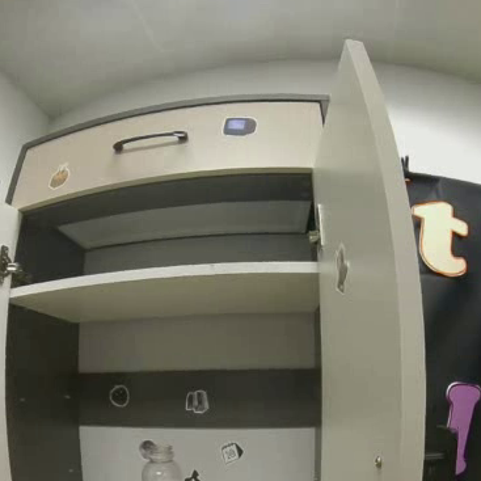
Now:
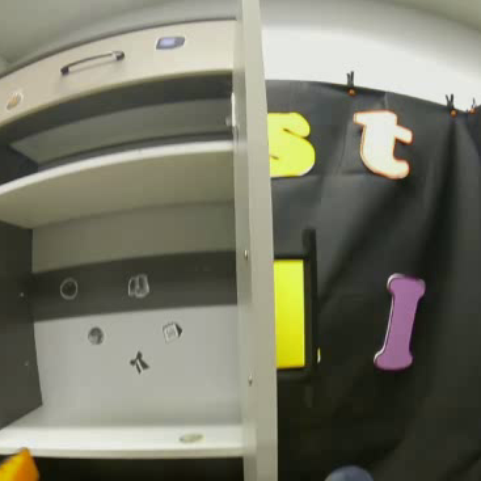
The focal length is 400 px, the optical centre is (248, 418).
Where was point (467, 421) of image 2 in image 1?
out of view
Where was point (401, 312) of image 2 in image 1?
[458, 419]
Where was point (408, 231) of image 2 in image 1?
[465, 333]
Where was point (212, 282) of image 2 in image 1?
[278, 403]
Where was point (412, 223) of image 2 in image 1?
[469, 324]
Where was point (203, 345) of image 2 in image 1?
[266, 470]
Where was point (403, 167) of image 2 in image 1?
[460, 264]
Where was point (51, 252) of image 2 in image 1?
[100, 352]
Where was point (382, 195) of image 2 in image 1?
[441, 296]
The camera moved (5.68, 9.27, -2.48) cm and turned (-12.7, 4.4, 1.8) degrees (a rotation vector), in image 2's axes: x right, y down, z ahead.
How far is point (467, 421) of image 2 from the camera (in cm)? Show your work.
Same point in image 1: out of view, so can't triangulate
Depth by eye ≈ 102.3 cm
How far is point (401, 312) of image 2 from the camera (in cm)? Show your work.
Same point in image 1: (458, 419)
Lens distortion: too large to triangulate
Depth by eye ≈ 94.6 cm
